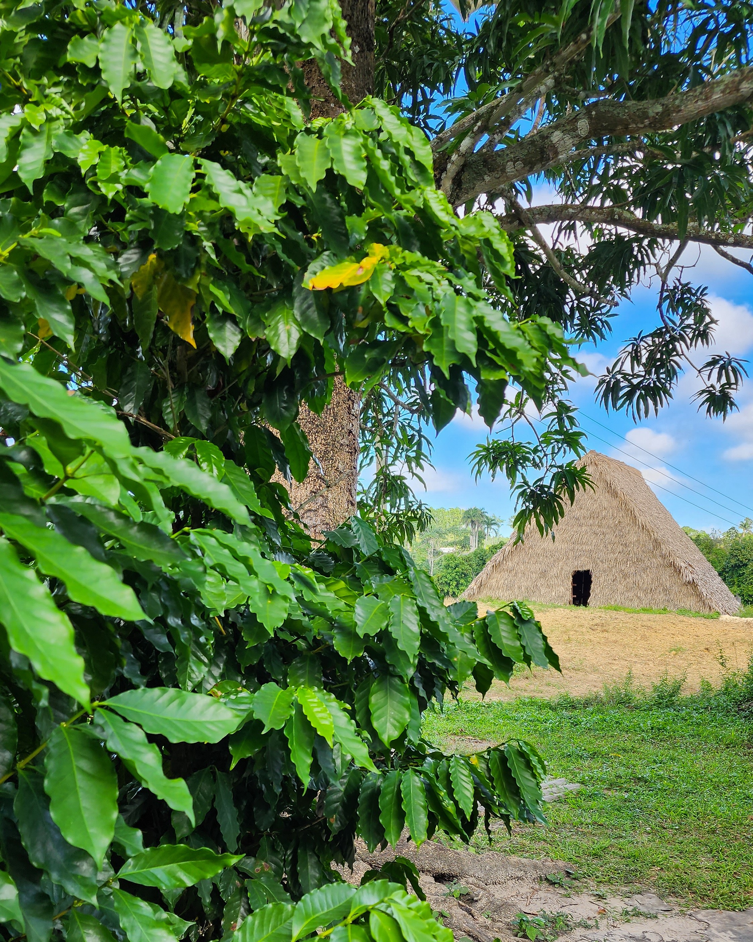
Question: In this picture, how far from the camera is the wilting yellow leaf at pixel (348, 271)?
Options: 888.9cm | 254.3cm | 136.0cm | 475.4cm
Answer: 136.0cm

